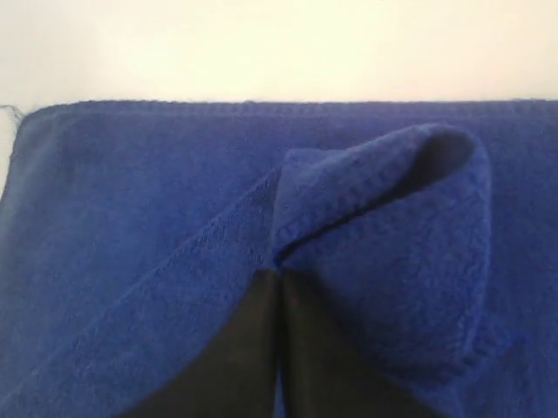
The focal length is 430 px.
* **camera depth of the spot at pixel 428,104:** 15.2 centimeters
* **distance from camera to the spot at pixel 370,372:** 7.2 centimeters
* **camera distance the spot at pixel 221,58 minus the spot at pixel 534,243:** 5.0 centimeters
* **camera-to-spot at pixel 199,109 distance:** 17.6 centimeters
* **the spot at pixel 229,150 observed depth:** 16.5 centimeters
